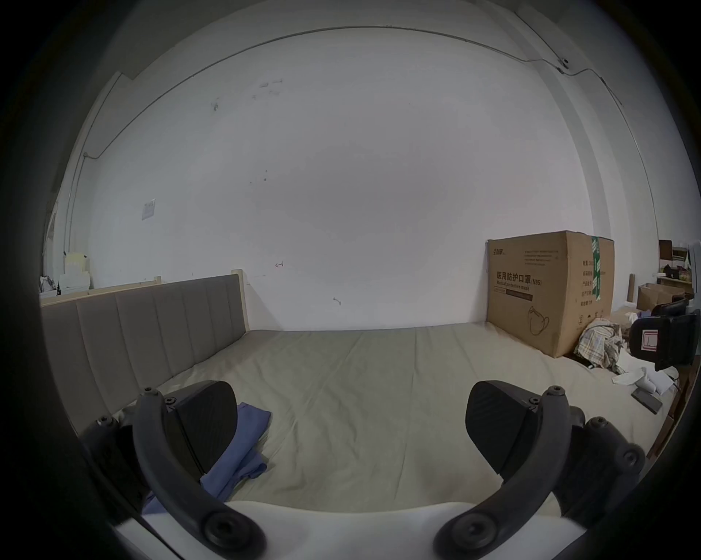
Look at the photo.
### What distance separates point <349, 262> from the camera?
1128mm.

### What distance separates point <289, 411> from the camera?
457mm.

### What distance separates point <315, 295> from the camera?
1160mm.

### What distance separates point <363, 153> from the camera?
1052mm.

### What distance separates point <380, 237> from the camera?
1101mm.

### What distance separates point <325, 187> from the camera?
1092mm.

